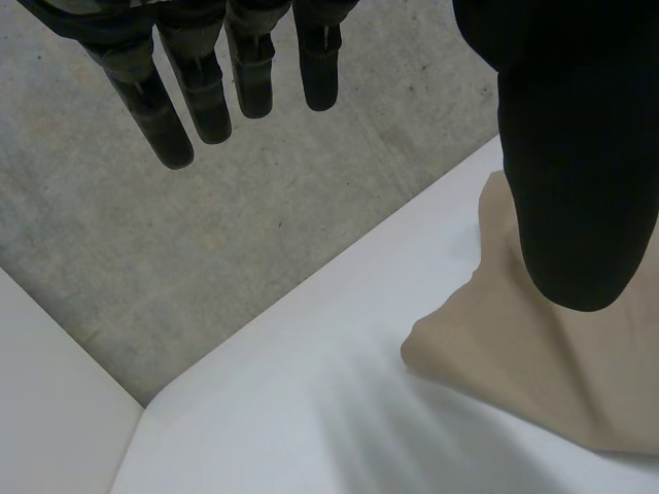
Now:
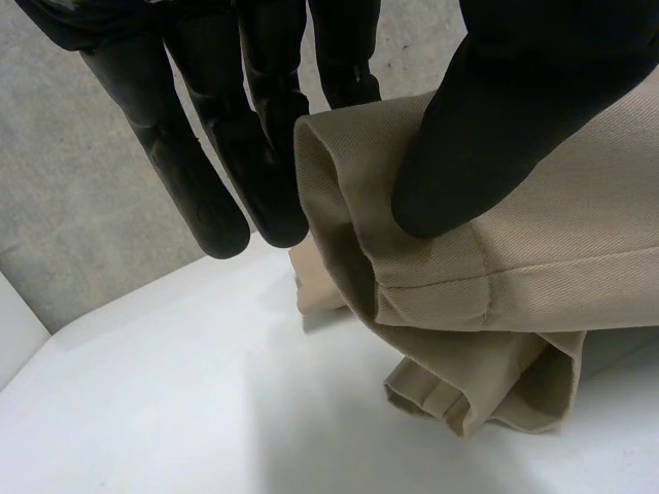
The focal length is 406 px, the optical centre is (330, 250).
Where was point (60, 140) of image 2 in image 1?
[123, 224]
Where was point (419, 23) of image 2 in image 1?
[432, 42]
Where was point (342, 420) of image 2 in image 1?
[502, 457]
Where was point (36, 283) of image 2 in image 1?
[122, 361]
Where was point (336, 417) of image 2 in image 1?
[493, 455]
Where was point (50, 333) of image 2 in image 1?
[143, 407]
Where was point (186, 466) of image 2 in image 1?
out of view
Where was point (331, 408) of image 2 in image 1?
[484, 446]
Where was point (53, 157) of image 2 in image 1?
[119, 242]
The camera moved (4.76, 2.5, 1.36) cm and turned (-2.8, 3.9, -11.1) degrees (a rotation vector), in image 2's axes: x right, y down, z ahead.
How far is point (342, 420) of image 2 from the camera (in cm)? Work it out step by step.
Same point in image 1: (502, 457)
Lens distortion: small
Corrected for the turn = (502, 457) rotated by (2.8, -3.9, 11.1) degrees = (428, 453)
Shift in x = 428 - 342 = 86 px
Pixels from centre = 428 - 330 = 98 px
Depth = (focal length · move right - pixels from centre · move ahead) / shift = (406 · 4.76 - 98 · 1.36) / 86 = (1932.56 - 133.28) / 86 = 1799.28 / 86 = 20.9 cm
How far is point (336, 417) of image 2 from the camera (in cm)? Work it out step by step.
Same point in image 1: (493, 455)
Lens distortion: small
Corrected for the turn = (493, 455) rotated by (2.8, -3.9, 11.1) degrees = (420, 450)
Shift in x = 420 - 336 = 84 px
Pixels from centre = 420 - 330 = 90 px
Depth = (focal length · move right - pixels from centre · move ahead) / shift = (406 · 4.76 - 90 · 1.36) / 84 = (1932.56 - 122.4) / 84 = 1810.16 / 84 = 21.5 cm
